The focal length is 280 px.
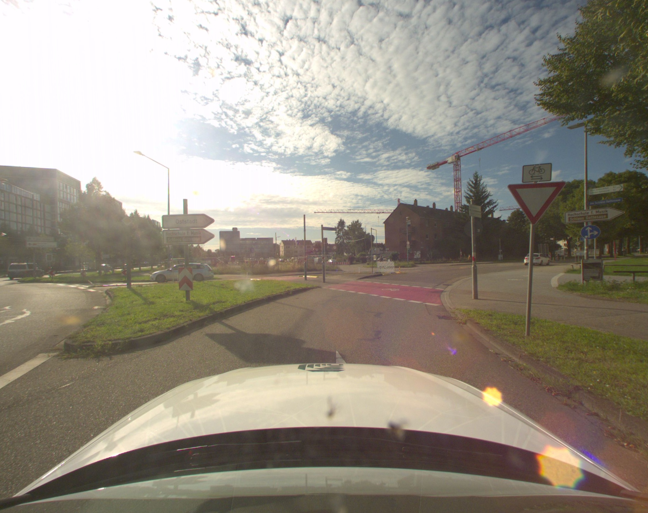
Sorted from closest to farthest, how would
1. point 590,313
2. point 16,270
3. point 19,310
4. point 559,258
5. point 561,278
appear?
point 590,313 < point 19,310 < point 561,278 < point 16,270 < point 559,258

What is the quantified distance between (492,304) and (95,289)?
67.8 feet

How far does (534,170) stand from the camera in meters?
5.04

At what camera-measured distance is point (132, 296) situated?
1083cm

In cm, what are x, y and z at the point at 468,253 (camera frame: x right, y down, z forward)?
(3072, -73, 6023)

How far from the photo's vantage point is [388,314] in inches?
298

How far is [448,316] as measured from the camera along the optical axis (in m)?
7.26

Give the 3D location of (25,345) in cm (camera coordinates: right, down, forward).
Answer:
(-561, 165, 506)

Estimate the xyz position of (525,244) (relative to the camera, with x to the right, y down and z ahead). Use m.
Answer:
(50.55, -3.07, 71.22)

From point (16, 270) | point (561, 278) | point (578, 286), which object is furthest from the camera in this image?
point (16, 270)

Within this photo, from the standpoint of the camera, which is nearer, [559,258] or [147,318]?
[147,318]

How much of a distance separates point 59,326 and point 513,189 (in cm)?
1047

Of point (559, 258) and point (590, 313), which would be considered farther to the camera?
point (559, 258)

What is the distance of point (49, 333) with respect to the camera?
5965mm

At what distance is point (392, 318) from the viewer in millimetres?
7034

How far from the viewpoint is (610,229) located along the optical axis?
39.1 m

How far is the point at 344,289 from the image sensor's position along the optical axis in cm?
1362

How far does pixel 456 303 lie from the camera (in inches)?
362

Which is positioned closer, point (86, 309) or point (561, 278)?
point (86, 309)

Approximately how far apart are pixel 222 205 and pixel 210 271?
45.7 ft

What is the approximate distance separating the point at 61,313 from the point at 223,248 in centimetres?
522

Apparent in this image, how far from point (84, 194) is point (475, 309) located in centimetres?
5362

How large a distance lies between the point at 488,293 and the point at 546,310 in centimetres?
371
